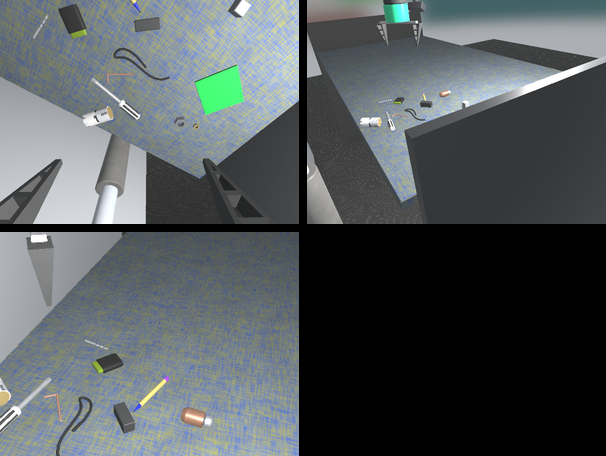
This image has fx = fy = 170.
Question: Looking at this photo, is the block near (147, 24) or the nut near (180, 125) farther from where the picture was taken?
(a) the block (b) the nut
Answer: (b) the nut

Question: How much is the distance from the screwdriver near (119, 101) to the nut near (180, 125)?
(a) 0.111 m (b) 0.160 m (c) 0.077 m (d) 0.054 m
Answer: (b) 0.160 m

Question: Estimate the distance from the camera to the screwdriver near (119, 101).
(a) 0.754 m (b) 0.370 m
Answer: (b) 0.370 m

